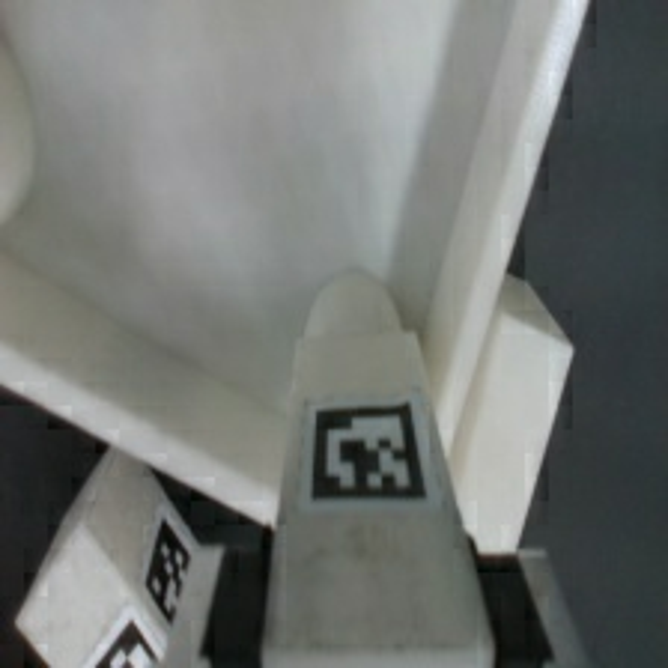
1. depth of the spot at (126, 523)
Close to 14.5 cm.
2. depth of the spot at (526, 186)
Close to 11.3 cm.
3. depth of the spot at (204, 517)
Close to 16.7 cm.
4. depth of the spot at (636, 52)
Close to 13.8 cm.
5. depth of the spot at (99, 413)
Close to 13.1 cm.
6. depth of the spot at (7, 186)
Close to 13.3 cm.
